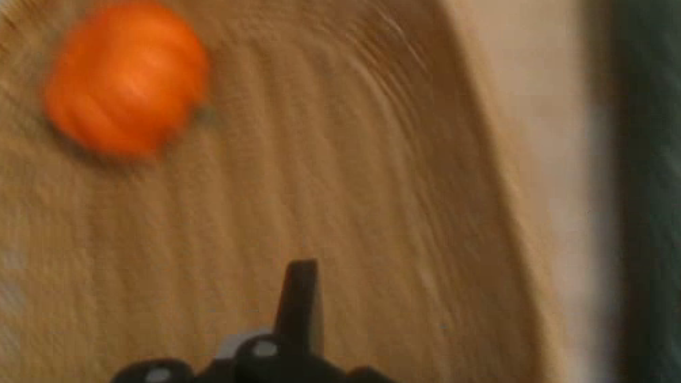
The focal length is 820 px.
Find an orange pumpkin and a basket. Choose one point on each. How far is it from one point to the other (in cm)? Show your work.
Orange pumpkin: at (126, 83), depth ~ 38.1 cm
Basket: at (350, 146), depth ~ 40.2 cm
Gap across the image ~ 10.8 cm
Depth gap = 40.2 - 38.1 = 2.1 cm
Total distance = sqrt(gap across the image**2 + depth gap**2) = sqrt(10.8**2 + 2.1**2) = 11.0 cm
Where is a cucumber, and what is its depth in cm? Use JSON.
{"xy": [654, 40], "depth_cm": 36.2}
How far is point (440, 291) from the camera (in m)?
0.364
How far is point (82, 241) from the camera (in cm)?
40.8
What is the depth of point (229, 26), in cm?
43.8
